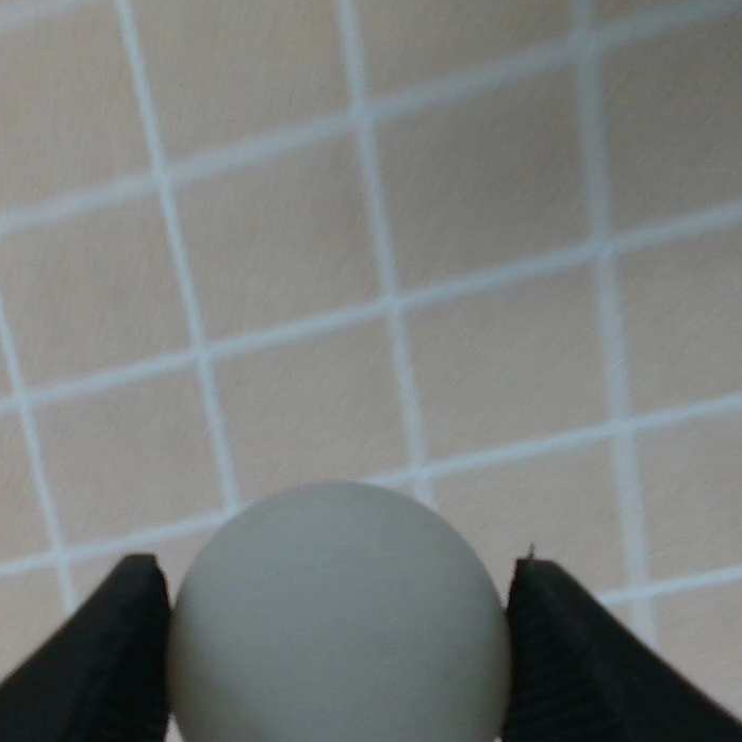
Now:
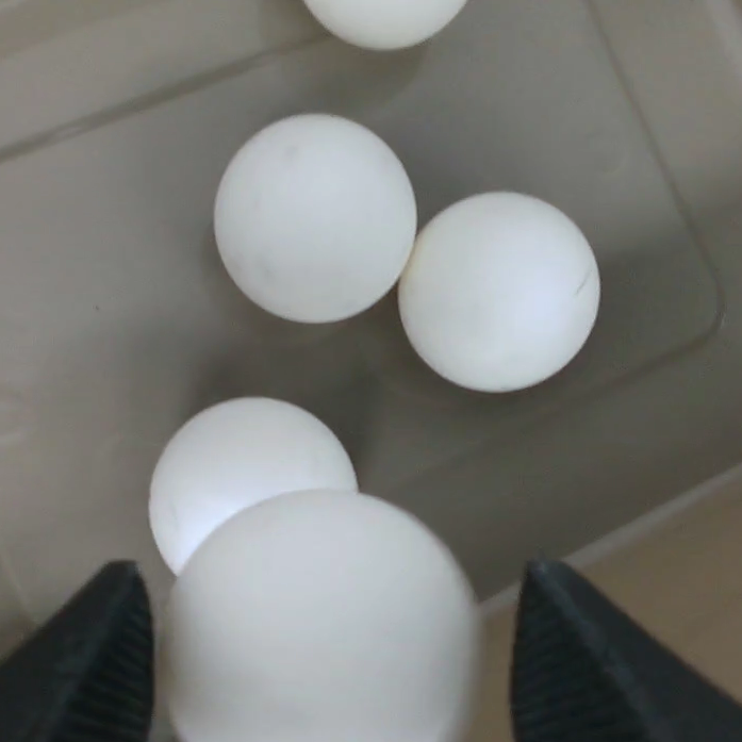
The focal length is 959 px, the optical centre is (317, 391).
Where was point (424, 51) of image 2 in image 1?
out of view
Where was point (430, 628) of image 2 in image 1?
moved
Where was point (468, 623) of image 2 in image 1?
moved
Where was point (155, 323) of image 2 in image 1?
out of view
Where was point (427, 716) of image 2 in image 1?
moved
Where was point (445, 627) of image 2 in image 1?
moved
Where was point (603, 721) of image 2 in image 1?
on the gripper
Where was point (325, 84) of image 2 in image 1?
out of view
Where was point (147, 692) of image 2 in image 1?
on the gripper
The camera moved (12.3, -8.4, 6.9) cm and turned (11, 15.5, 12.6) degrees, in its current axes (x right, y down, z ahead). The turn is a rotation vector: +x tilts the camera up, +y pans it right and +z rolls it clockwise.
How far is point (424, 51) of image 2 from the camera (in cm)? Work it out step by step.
In image 1: out of view, so can't triangulate
Depth by eye ≈ 22.5 cm
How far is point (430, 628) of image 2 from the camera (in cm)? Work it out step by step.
In image 1: it moved, so can't triangulate
Depth by eye ≈ 10.1 cm
